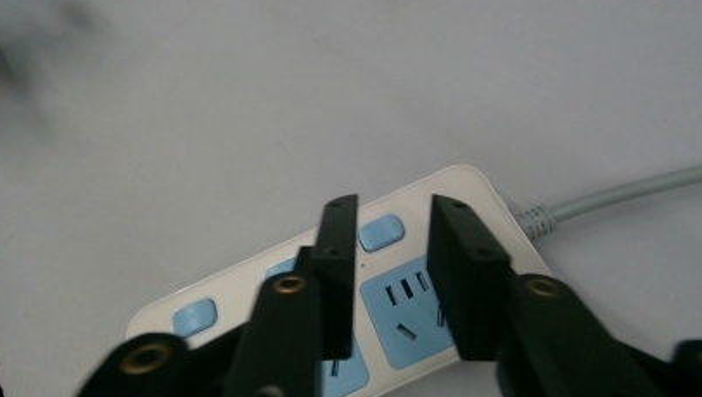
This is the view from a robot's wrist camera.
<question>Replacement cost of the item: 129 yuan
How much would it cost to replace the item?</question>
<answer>129 yuan</answer>
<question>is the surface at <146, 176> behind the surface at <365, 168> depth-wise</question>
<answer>Yep.</answer>
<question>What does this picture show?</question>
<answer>A black gripper is held over a white and blue power strip on a pale surface.</answer>
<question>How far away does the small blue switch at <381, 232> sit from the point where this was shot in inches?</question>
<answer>6.0</answer>
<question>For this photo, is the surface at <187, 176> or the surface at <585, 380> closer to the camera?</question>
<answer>surface at <585, 380></answer>
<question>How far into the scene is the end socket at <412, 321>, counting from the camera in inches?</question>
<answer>5.3</answer>
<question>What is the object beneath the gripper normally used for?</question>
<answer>Powering several electrical devices</answer>
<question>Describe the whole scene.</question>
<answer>Two black gripper fingers reach in from the bottom of the view, partly covering a white power strip with blue switches and blue socket panels. A grey cable runs from the strip toward the right edge. The surface around it is plain and light grey, with a dark blur in the upper left corner.</answer>
